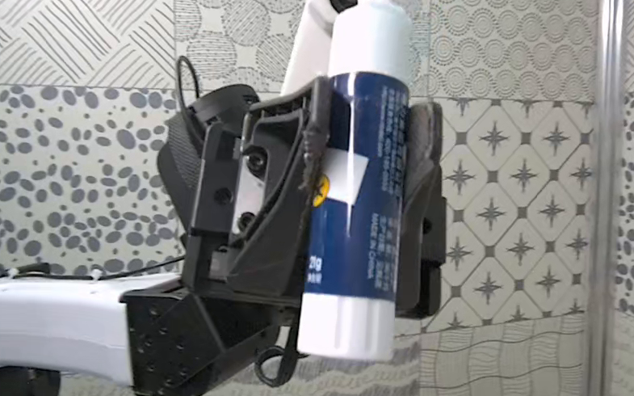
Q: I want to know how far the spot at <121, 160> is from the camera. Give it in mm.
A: 696 mm.
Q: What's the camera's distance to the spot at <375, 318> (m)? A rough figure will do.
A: I'd say 0.14 m.
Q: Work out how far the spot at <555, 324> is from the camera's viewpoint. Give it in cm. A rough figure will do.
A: The camera is 90 cm from the spot at <555, 324>.
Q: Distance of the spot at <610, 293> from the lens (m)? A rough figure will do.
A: Its depth is about 0.89 m.
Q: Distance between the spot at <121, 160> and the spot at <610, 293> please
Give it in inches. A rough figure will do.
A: Roughly 31 in.
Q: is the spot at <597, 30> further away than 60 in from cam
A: No.
